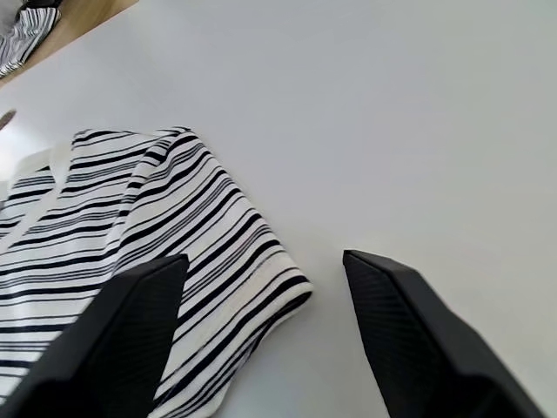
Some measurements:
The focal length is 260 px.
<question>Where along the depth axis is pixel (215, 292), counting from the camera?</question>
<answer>Approximately 0.121 m.</answer>
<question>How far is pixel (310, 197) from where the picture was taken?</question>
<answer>Estimated at 0.131 m.</answer>
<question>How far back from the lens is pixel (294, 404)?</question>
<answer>I'd estimate 0.097 m.</answer>
